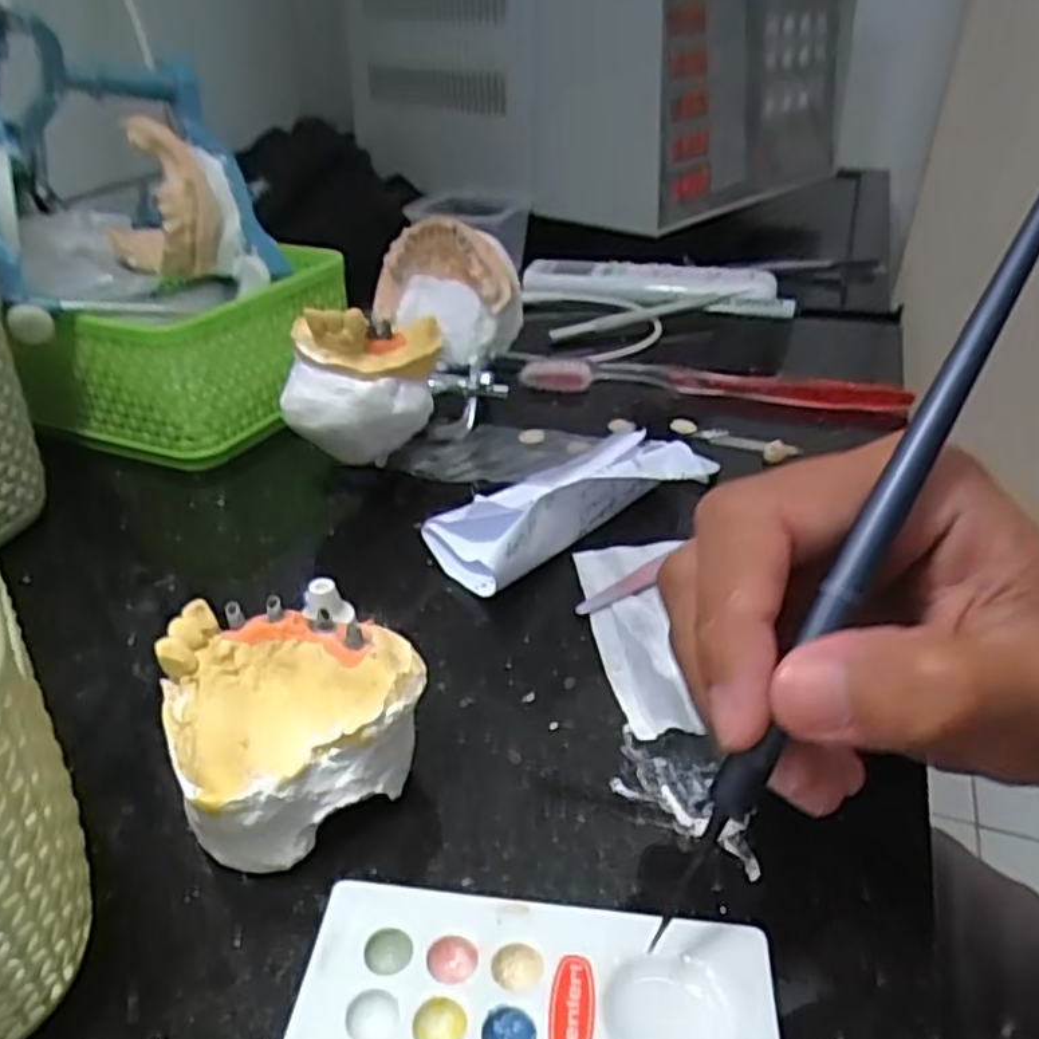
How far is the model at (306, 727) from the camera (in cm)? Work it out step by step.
Edge pixels: (275, 597), (275, 873)
Actual span ≈ 7.1 cm
Apparent span = 873 − 597 = 276 px
Focal length ≈ 830 px
Depth = focal length × actual span / apparent span = 830 × 7.1 / 276 = 21.4 cm
